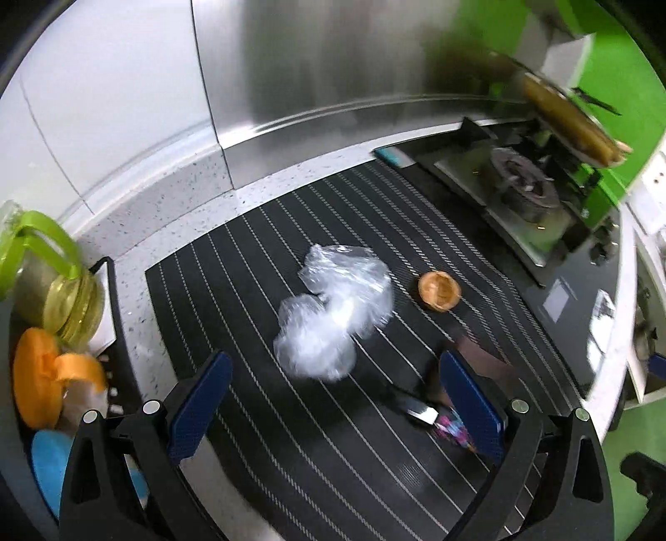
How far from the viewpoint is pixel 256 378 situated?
0.175 meters

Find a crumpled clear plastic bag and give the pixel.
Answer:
(333, 316)

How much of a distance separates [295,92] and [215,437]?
328mm

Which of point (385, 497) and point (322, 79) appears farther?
point (322, 79)

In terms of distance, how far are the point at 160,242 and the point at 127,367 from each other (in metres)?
0.136

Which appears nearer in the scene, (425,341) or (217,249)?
(425,341)

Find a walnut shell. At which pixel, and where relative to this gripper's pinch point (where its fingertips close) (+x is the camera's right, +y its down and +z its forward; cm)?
(440, 289), offset (8.8, -2.9, 7.3)

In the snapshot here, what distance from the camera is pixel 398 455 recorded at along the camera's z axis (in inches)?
6.01

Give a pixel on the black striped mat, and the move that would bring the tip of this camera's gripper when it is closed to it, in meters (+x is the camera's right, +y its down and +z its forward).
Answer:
(259, 408), offset (-0.055, 0.057, 0.034)

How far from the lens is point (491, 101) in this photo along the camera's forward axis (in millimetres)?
392

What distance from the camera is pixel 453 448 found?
154 millimetres

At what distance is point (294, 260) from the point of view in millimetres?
224

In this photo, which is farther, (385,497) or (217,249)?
(217,249)

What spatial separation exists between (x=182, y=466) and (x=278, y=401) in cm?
10.3

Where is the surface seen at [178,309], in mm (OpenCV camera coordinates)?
(-139, 24, 195)

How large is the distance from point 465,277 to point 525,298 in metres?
0.079

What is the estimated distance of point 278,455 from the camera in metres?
0.149

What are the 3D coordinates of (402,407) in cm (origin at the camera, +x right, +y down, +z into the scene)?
(4.7, 8.8, 16.0)

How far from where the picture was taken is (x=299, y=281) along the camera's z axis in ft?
0.704

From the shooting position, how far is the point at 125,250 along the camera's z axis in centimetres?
21.5
